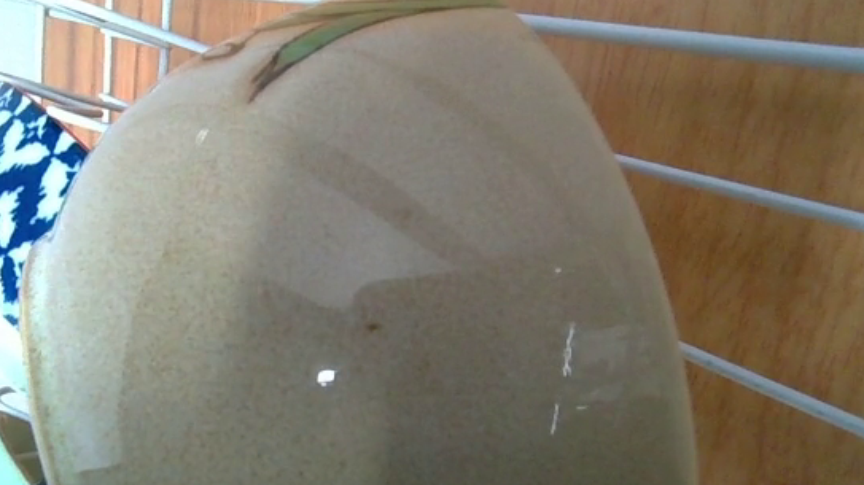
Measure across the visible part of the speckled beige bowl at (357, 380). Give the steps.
True size: about 7.5 cm
Opposite edges: (26, 342), (668, 310)
Size in the image = sqrt((668 - 26)^2 + (342 - 310)^2) = 643 px
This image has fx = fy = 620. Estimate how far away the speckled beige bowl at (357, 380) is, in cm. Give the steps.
Distance from the camera = focal length * true size / size in the image = 620 * 7.5 / 643 = 7.2 cm
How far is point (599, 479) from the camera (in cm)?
6.7
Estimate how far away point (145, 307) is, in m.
0.07
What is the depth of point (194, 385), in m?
0.07
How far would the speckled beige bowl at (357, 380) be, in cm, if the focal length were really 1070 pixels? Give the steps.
Distance from the camera = focal length * true size / size in the image = 1070 * 7.5 / 643 = 12.5 cm
